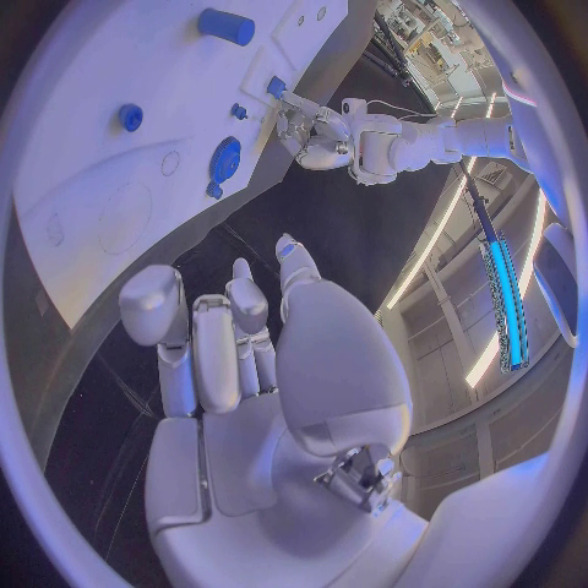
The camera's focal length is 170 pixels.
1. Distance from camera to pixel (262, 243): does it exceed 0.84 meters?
Yes
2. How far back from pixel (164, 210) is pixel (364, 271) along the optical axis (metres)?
0.965
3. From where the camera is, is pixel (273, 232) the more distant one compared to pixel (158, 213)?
Yes
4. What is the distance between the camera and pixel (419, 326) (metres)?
2.270
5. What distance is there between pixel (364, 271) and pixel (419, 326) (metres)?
2.120
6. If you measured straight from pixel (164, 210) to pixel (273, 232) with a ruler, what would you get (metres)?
0.905
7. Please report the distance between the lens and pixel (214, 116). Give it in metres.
0.140
